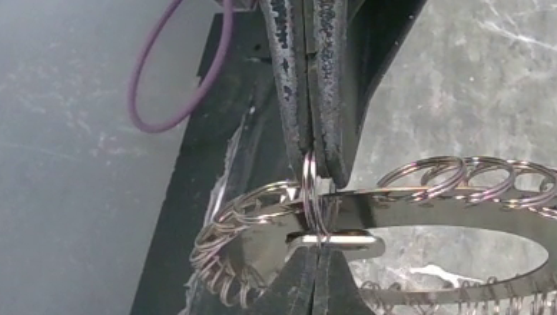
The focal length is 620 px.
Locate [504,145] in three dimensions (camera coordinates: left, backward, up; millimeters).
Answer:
(-161, -427, 9)

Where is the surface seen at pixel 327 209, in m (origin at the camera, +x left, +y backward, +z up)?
(-0.012, -0.146, -0.012)

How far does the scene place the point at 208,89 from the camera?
558 mm

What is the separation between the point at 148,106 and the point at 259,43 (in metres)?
0.120

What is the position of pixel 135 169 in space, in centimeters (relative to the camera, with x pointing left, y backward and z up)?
(12.4, -56.4, -1.1)

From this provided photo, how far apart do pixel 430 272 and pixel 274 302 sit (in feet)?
1.099

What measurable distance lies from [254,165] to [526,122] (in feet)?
0.703

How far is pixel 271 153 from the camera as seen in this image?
50.8 centimetres

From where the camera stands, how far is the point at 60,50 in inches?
26.34

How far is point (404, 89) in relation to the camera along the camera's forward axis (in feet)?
1.574

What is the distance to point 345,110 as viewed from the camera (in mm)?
137

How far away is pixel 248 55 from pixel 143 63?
0.376 ft

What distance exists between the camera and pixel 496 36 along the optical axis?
0.463 meters

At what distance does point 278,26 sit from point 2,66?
0.643 m

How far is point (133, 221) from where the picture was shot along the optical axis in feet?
1.782

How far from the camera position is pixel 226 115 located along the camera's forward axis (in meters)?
0.540

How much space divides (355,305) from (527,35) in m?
0.407

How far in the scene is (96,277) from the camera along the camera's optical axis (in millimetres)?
539
